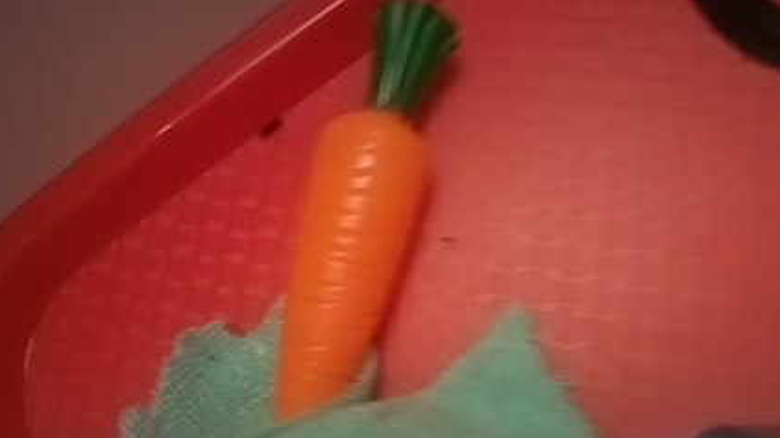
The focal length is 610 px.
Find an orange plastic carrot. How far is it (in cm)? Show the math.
Pixel: (352, 250)
Opposite edges: (304, 198), (418, 222)
Apparent size = √((418 - 304)² + (222 - 198)²) = 116 px
Real size ≈ 2.8 cm
Distance = focal length · real size / apparent size = 610 · 2.8 / 116 = 14.7 cm
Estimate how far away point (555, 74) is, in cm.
16.5
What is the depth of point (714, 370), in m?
0.143
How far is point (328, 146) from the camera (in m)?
0.144
